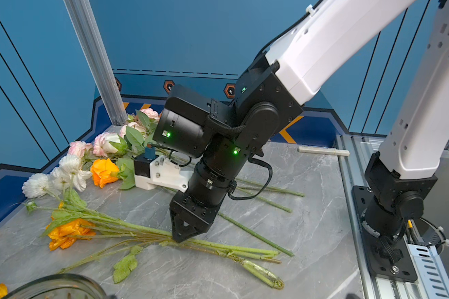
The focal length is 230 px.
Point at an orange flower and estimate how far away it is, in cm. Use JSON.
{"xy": [105, 170], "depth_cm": 53.5}
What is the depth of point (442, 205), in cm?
47.9
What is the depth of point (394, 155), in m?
0.331
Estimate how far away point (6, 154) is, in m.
0.508
